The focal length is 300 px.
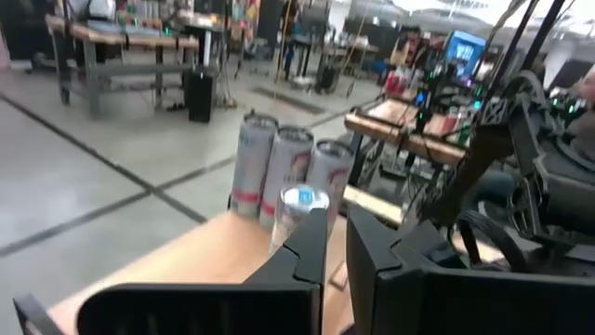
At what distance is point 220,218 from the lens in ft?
1.538

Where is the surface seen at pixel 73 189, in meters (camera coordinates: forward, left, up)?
(1.981, 1.497, -0.129)

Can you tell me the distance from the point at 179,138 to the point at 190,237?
2833 mm

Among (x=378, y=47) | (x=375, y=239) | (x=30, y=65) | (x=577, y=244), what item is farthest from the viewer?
(x=378, y=47)

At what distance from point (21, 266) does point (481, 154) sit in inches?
75.40

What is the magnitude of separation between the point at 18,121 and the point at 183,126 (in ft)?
4.540

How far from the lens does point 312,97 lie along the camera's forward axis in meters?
5.377

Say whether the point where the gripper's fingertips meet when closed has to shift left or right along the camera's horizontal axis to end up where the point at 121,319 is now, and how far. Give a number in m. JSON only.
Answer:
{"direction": "left", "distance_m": 0.032}

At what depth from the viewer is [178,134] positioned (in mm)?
3077

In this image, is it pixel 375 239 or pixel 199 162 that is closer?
pixel 375 239

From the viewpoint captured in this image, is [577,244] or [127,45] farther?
[127,45]

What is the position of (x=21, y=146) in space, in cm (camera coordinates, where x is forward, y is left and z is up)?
(229.4, 213.6, 17.9)

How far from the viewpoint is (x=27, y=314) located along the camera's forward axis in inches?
10.54

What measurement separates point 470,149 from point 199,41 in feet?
12.935

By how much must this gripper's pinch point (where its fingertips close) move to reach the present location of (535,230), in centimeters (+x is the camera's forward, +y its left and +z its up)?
(12.9, -17.9, -2.9)

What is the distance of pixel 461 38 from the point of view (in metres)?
2.488

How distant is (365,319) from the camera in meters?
0.071

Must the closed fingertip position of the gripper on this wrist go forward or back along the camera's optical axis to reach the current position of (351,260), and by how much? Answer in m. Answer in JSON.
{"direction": "back", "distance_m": 0.030}

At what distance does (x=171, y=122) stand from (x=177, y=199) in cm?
153.2

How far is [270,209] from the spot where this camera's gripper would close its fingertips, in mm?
349

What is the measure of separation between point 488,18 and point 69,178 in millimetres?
5329

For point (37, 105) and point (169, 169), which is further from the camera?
point (37, 105)

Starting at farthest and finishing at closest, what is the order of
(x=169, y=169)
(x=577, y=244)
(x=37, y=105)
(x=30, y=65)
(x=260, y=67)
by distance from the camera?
(x=260, y=67)
(x=30, y=65)
(x=37, y=105)
(x=169, y=169)
(x=577, y=244)

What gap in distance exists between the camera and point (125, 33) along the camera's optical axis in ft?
9.602

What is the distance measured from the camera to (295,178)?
0.435m

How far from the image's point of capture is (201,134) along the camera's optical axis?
10.499 ft

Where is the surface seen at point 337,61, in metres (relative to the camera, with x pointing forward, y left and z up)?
(5.599, -0.718, 2.008)
